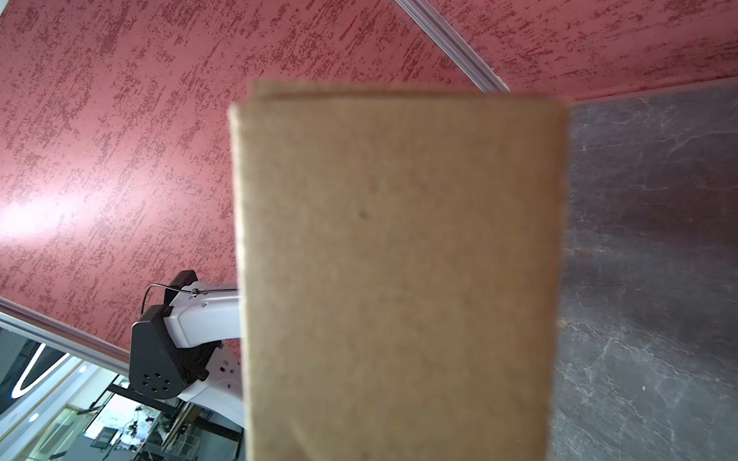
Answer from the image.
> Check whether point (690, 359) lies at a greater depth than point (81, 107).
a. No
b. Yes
a
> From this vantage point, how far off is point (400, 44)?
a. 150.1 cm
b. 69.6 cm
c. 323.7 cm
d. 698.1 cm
b
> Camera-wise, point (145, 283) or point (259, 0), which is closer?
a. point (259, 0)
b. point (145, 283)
a
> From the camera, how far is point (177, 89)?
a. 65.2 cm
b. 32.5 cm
a
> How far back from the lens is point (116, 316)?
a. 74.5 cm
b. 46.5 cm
a
